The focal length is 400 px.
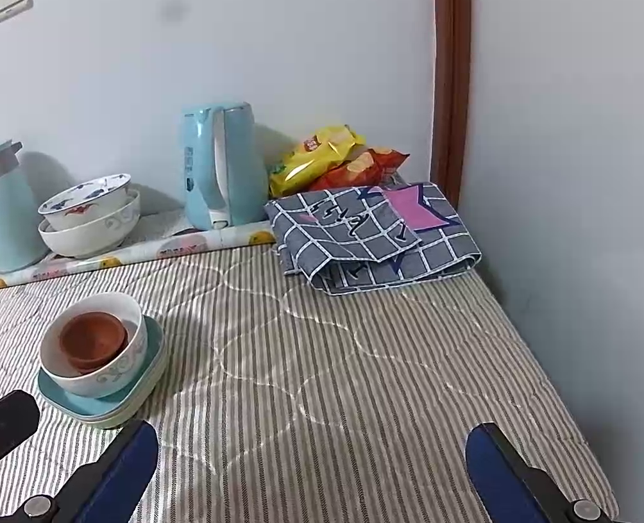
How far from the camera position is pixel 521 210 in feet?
1.923

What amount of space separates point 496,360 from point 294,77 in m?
0.576

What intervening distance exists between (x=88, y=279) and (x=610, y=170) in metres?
0.751

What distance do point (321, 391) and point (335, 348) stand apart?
0.199 feet

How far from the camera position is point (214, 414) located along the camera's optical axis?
34.5cm

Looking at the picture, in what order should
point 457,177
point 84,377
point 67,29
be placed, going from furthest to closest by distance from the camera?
point 457,177 → point 67,29 → point 84,377

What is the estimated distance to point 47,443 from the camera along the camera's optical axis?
30.3 centimetres

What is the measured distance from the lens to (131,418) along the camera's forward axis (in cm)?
33.8

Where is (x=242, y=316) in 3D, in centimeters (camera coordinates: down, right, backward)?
(6.6, -9.5, -46.4)

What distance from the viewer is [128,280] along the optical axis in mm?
541

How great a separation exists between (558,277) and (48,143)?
0.922 meters

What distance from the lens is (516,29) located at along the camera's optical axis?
485mm

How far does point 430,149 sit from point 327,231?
390 millimetres

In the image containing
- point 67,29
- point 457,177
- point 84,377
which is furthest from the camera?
point 457,177

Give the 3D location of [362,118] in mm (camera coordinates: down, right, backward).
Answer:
(-282, 79, -735)

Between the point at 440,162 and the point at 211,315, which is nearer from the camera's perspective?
the point at 211,315

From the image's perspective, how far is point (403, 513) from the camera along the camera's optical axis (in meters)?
0.261

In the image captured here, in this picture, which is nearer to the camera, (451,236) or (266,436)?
(266,436)

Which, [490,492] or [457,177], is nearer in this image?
[490,492]

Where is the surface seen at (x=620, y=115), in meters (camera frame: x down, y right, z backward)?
(-0.183, 0.341, -0.338)

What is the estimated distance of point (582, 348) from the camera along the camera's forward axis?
461 millimetres

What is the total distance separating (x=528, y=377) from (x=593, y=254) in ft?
0.657

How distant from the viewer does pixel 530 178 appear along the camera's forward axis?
548 mm
